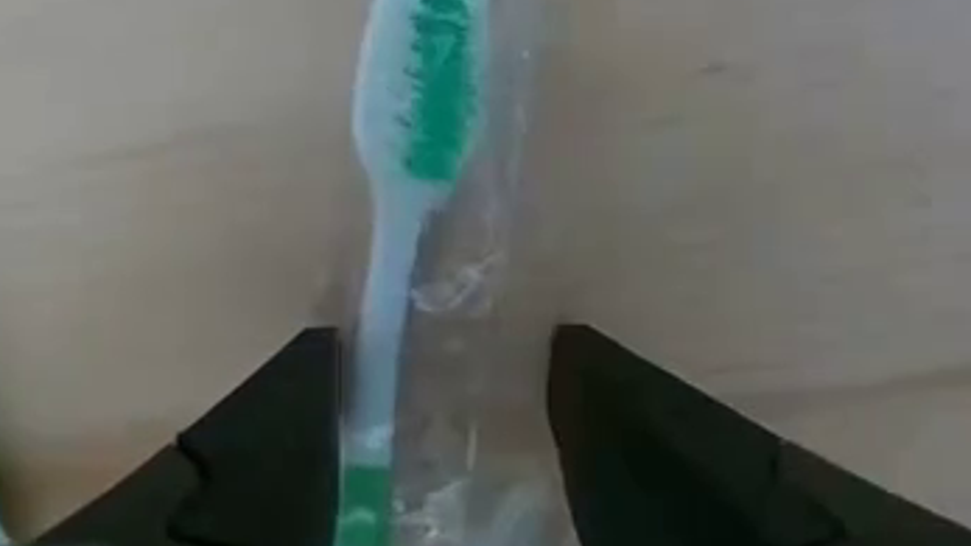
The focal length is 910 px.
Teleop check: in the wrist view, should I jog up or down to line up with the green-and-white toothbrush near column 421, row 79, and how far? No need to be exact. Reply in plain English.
The TCP, moving up or down in the tool frame to center on the green-and-white toothbrush near column 421, row 79, needs to go 3 centimetres up.
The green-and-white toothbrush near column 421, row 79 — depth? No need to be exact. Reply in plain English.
The estimated depth of the green-and-white toothbrush near column 421, row 79 from the camera is 9 centimetres.
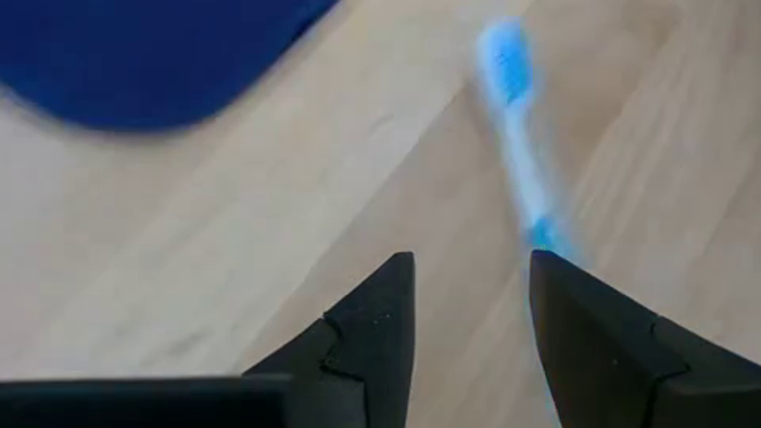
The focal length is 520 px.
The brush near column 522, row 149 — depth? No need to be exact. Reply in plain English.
The estimated depth of the brush near column 522, row 149 from the camera is 17 centimetres.
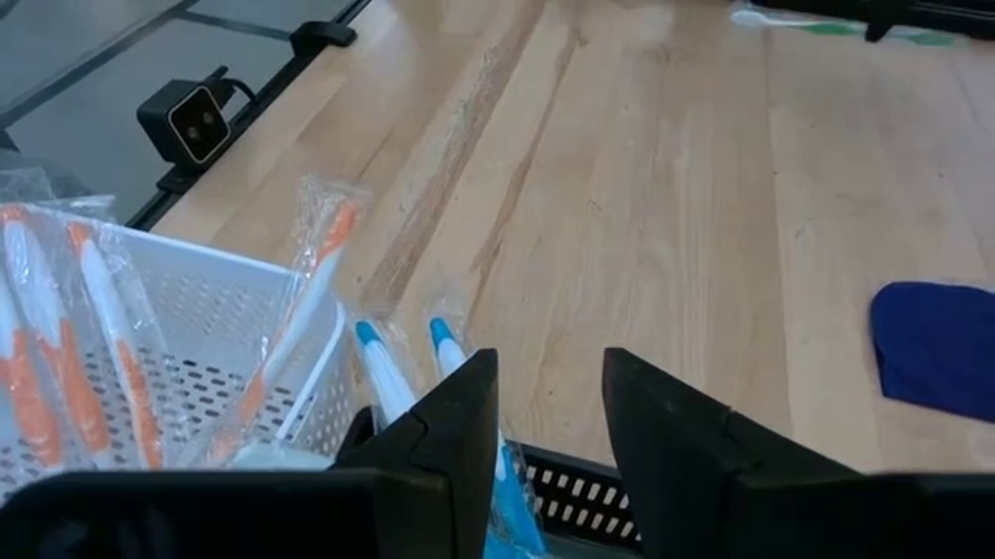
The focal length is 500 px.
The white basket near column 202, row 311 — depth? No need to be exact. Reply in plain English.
The estimated depth of the white basket near column 202, row 311 from the camera is 25 centimetres.
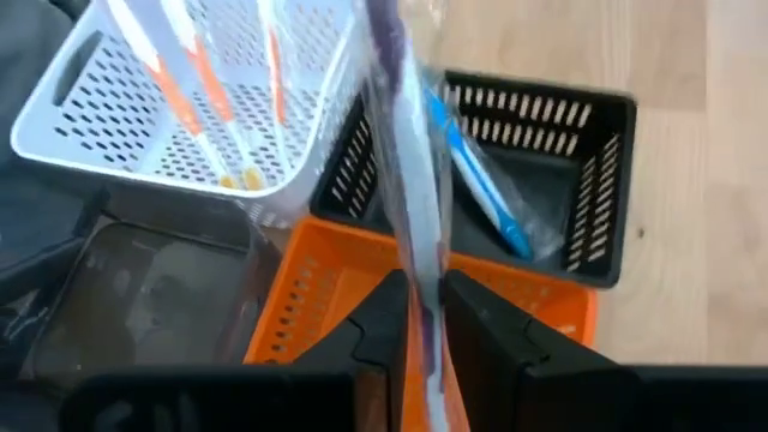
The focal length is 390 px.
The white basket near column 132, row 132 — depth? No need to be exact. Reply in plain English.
The estimated depth of the white basket near column 132, row 132 from the camera is 30 centimetres.
